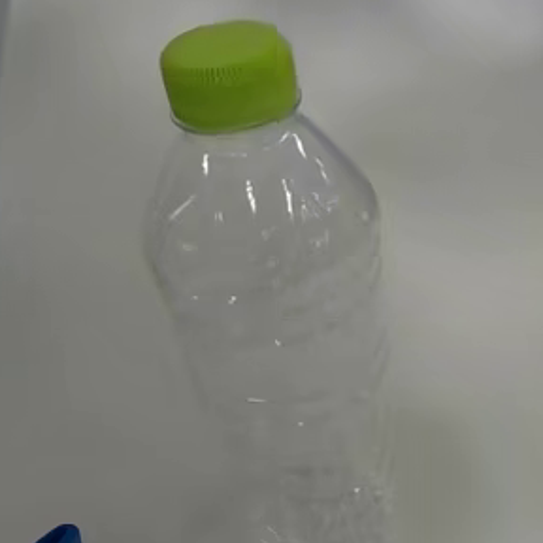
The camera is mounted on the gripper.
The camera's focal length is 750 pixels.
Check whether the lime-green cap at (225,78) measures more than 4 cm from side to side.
no
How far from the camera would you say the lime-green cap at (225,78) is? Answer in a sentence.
The camera sees the lime-green cap at (225,78) at a depth of 16.2 cm.
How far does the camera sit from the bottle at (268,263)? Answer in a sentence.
In camera coordinates, the bottle at (268,263) has a depth of 18.1 cm.
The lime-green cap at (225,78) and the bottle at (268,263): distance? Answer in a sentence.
The lime-green cap at (225,78) and the bottle at (268,263) sit about 4.4 cm from each other.
